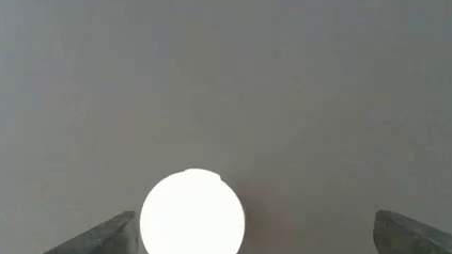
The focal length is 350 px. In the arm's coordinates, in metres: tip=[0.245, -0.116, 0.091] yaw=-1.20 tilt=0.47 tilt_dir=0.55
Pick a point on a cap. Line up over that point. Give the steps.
Cap: pixel (193, 222)
Going straight down, the gripper lands at: (255, 218)
Gap right in the picture ≈ -0.028 m
Gap up in the picture ≈ 0.000 m
Picture right, in the arm's axes = (cos(yaw), sin(yaw)) = (cos(-1.20), sin(-1.20)) = (0.362, -0.932)
Picture up, in the arm's axes = (-sin(yaw), cos(yaw)) = (0.932, 0.362)
Move = gap right × picture right + gap up × picture up = -0.028 × (0.362, -0.932) + 0.000 × (0.932, 0.362) = (-0.010, 0.026) m
New position = tip + move = (0.245, -0.116) + (-0.010, 0.026) = (0.235, -0.090) m
Distance to move = √((-0.010)² + 0.026²) = 0.028 m
Lined up before the move (within 0.02 m)? 0.028 ≥ 0.02, so no
